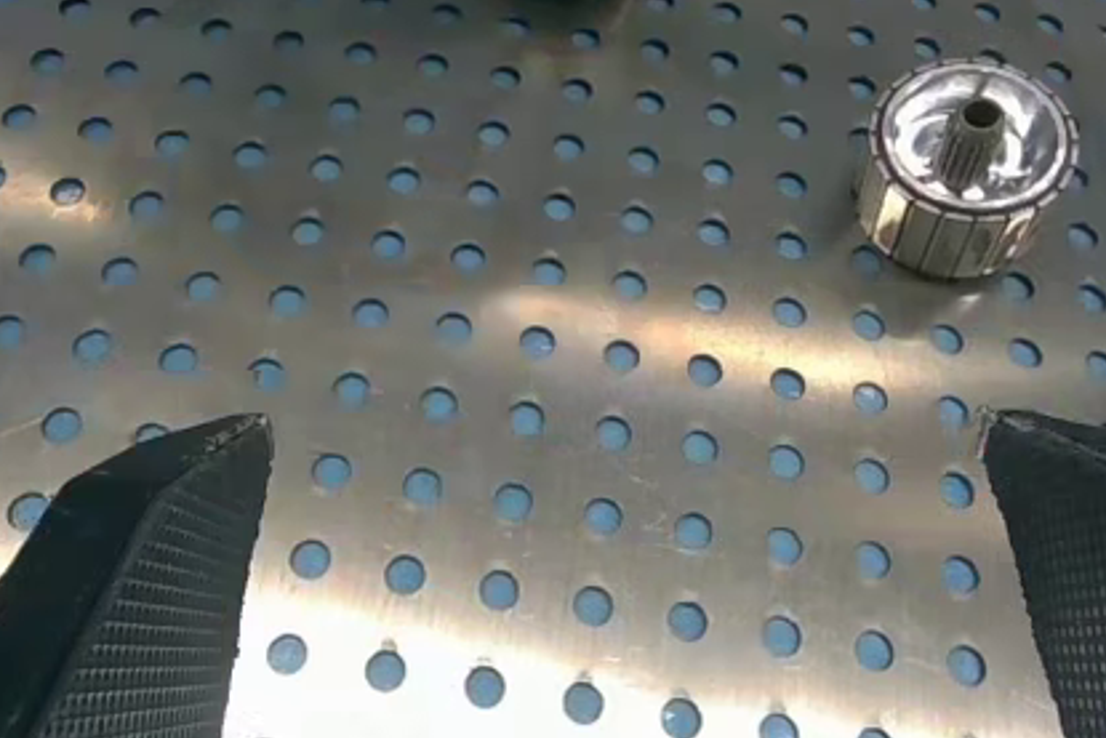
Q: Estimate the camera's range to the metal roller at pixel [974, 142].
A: 20.4 cm
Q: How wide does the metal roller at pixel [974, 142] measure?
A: 3.8 cm
